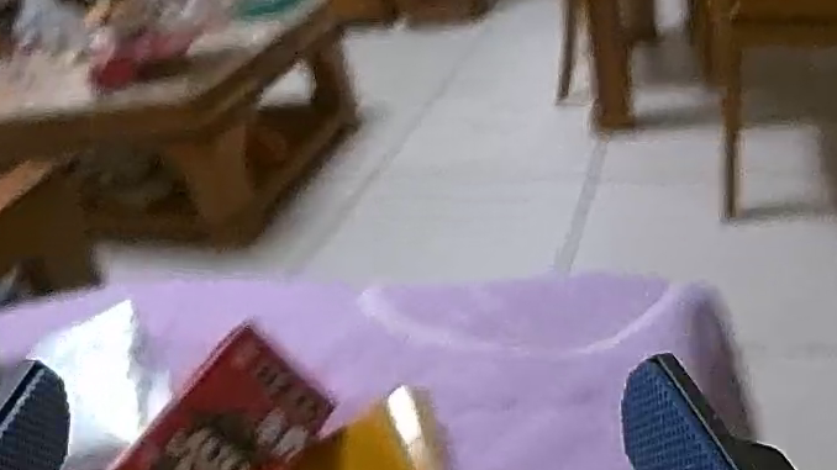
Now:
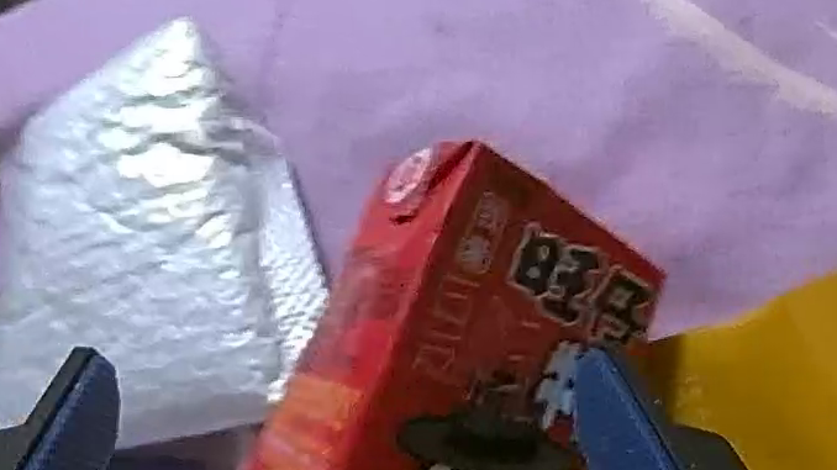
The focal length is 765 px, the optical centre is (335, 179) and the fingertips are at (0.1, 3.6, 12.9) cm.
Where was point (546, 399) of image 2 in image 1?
[260, 431]
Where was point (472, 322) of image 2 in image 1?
[229, 389]
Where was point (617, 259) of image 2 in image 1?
[311, 383]
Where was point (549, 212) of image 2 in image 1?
[278, 357]
